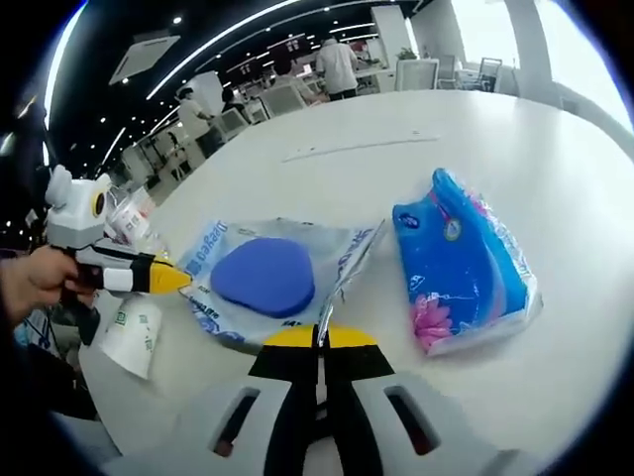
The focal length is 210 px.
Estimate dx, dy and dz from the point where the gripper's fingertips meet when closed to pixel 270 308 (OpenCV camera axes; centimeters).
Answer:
(-4.8, 0.0, 1.9)

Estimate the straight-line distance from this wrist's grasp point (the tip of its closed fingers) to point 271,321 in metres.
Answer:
0.05

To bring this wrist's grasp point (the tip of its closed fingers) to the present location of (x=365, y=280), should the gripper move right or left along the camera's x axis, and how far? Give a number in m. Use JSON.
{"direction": "right", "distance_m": 0.023}

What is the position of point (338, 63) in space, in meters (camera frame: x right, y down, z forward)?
(0.206, -1.930, 1.797)

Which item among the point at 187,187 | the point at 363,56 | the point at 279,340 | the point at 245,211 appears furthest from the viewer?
the point at 363,56

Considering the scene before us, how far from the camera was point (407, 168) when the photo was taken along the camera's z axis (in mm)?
246

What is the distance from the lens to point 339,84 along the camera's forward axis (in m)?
2.00

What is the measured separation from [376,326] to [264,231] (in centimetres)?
14.8

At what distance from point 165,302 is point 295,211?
205mm

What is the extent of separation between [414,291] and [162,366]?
0.24 m

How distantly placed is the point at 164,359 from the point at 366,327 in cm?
20.1

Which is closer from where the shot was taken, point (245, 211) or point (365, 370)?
point (365, 370)

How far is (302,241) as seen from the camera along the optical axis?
19.2cm

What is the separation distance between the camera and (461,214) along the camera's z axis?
12.3cm

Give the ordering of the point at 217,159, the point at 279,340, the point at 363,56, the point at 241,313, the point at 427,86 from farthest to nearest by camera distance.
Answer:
the point at 363,56, the point at 427,86, the point at 217,159, the point at 241,313, the point at 279,340

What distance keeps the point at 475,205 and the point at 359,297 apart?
0.348 feet

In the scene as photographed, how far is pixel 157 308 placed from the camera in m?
0.16

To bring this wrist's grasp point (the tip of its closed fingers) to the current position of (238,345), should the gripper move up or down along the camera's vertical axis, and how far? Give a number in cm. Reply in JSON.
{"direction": "down", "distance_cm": 3.4}

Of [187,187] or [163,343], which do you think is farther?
[187,187]

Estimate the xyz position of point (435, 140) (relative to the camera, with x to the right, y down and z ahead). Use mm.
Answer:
(192, -156, 286)

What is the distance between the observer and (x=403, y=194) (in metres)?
0.21

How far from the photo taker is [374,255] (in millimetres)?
168

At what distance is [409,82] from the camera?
1.02m

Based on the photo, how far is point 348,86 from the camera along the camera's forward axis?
6.598ft

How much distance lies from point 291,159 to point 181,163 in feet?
15.86

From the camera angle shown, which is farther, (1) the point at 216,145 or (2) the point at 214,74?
(2) the point at 214,74

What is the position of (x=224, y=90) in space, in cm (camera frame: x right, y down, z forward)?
(-133.7, -200.0, 219.8)
